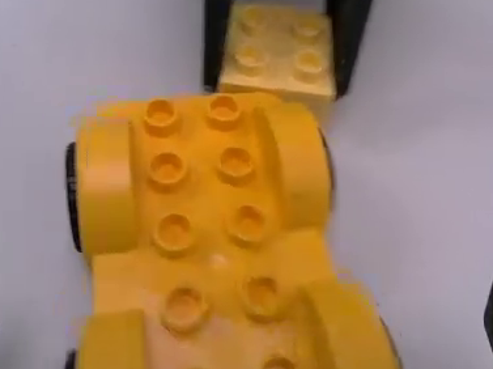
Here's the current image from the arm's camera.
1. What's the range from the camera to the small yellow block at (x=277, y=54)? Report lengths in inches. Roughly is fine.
6 in
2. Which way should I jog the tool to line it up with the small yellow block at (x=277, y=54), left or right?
right
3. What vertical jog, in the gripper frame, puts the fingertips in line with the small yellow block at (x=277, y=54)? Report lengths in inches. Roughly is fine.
1 in up
